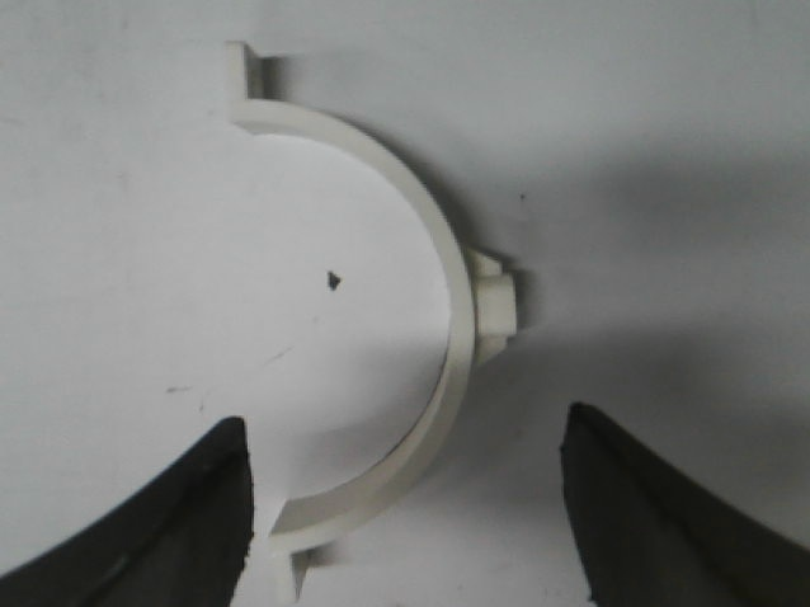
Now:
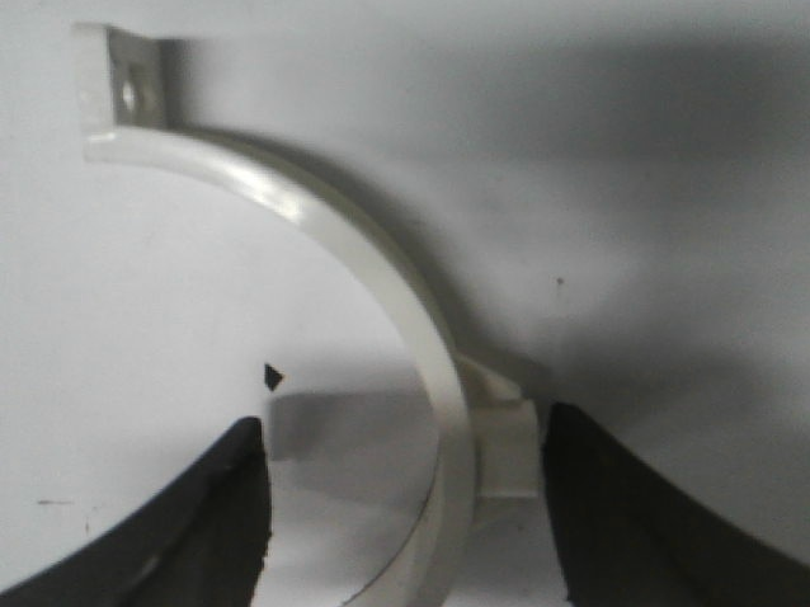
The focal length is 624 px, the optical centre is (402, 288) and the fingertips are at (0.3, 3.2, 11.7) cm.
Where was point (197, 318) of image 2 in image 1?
[283, 240]
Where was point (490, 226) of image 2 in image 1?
[473, 162]
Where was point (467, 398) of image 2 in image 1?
[468, 272]
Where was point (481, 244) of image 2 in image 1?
[468, 175]
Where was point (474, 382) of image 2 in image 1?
[471, 265]
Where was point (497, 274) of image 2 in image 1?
[480, 196]
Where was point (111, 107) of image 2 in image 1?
[244, 89]
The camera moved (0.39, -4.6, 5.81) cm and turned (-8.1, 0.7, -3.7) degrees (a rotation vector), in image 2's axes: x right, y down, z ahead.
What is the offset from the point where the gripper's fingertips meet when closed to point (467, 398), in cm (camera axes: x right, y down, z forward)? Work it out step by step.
Same point in image 1: (468, 272)
Lens distortion: small
Corrected for the turn = (468, 272) rotated by (8.1, -0.7, 3.7) degrees = (465, 187)
Shift in y = 187 - 398 = -211 px
Pixels from centre = 187 - 288 = -101 px
Depth = (focal length · move down - pixels from centre · move ahead) / shift = (624 · (-4.6) - (-101) · 5.81) / (-211) = (-2870.4 - (-586.81)) / (-211) = -2283.59 / (-211) = 10.8 cm
Right of the camera = (x - centre x) · depth / focal length = (467 - 402) · 10.8 / 624 = 1.1 cm
Down from the camera = (y - centre y) · depth / focal length = (398 - 288) · 10.8 / 624 = 1.9 cm
Offset = (right, down, depth) - fingertips = (1.1, 1.9, 10.8) - (0.3, 3.2, 11.7) = (0.8, -1.3, -0.9) cm
If I closed now, would that point be between the fingertips? maybe
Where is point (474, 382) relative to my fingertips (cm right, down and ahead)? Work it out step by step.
Same point in image 1: (471, 265)
Lens distortion: small
Corrected for the turn = (471, 265) rotated by (8.1, -0.7, 3.7) degrees = (468, 180)
Shift in y = 180 - 382 = -202 px
Pixels from centre = 180 - 288 = -108 px
Depth = (focal length · move down - pixels from centre · move ahead) / shift = (624 · (-4.6) - (-108) · 5.81) / (-202) = (-2870.4 - (-627.48)) / (-202) = -2242.92 / (-202) = 11.1 cm
Right of the camera = (x - centre x) · depth / focal length = (474 - 402) · 11.1 / 624 = 1.3 cm
Down from the camera = (y - centre y) · depth / focal length = (382 - 288) · 11.1 / 624 = 1.7 cm
Offset = (right, down, depth) - fingertips = (1.3, 1.7, 11.1) - (0.3, 3.2, 11.7) = (1.0, -1.5, -0.6) cm
If I closed now, would that point be between the fingertips? maybe
